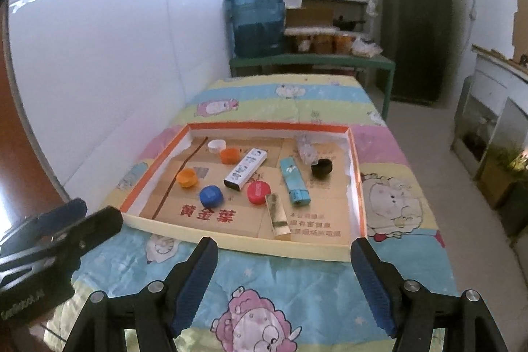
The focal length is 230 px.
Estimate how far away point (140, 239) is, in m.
0.237
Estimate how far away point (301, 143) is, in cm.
33.1
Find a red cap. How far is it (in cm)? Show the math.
Location: (258, 193)
Edge pixels: (251, 202), (264, 181)
Size in the image = √((264 − 251)² + (202 − 181)²) = 25 px
True size ≈ 3.1 cm
Distance from the camera = focal length × true size / size in the image = 230 × 3.1 / 25 = 28.5 cm
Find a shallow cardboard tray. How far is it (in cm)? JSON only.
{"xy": [250, 240], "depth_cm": 20.7}
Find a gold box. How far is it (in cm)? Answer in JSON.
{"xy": [277, 214], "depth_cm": 25.1}
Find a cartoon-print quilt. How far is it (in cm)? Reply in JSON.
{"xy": [261, 325], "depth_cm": 17.1}
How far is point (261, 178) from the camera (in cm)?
30.9
